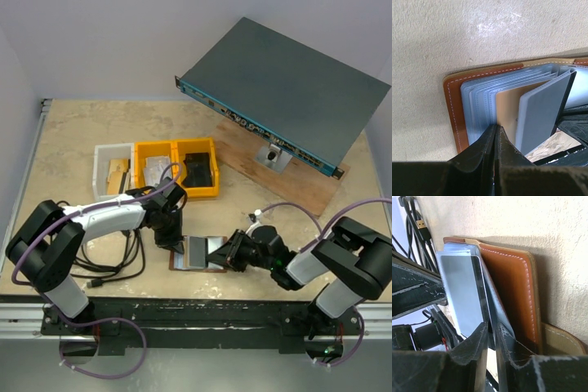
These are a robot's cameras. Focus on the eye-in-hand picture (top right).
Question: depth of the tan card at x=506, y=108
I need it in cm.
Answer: 14 centimeters

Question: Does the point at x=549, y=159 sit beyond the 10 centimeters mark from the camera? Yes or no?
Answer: yes

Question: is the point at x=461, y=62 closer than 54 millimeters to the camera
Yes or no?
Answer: no

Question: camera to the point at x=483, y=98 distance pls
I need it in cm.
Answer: 13 centimeters

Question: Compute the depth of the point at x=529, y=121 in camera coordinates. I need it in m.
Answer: 0.15 meters

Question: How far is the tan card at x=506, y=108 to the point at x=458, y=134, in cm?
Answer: 5 centimeters

